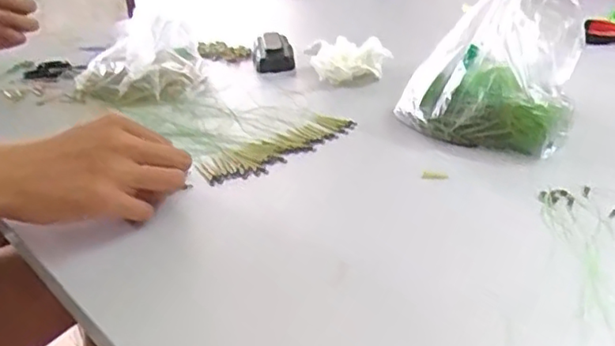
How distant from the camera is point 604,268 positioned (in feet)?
1.366

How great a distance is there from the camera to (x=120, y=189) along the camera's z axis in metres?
0.466

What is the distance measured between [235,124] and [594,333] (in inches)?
16.56

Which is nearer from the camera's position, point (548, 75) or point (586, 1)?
point (548, 75)

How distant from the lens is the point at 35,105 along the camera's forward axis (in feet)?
2.627

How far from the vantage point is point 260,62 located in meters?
0.812

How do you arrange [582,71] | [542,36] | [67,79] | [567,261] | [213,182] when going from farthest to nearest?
1. [67,79]
2. [582,71]
3. [542,36]
4. [213,182]
5. [567,261]

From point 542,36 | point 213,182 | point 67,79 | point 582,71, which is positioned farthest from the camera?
point 67,79

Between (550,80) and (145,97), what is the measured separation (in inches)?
17.72

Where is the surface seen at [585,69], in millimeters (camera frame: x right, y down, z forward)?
(328, -123, 738)

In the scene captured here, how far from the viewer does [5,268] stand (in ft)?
2.617

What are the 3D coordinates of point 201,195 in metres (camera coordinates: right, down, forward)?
(-0.092, 0.019, 0.539)

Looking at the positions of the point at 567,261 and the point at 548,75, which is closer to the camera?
the point at 567,261

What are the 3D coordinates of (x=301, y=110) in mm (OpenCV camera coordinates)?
(-6, -68, 685)

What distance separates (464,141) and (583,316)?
24.5 cm

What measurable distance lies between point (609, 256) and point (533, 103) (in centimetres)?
17.3

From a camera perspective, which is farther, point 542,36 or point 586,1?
point 586,1

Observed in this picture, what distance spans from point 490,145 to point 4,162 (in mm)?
416

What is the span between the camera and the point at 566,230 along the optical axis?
1.512ft

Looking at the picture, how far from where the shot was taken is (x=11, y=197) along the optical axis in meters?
0.452

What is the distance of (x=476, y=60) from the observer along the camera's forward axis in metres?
0.592

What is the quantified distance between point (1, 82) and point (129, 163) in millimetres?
528

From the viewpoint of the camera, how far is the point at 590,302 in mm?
386
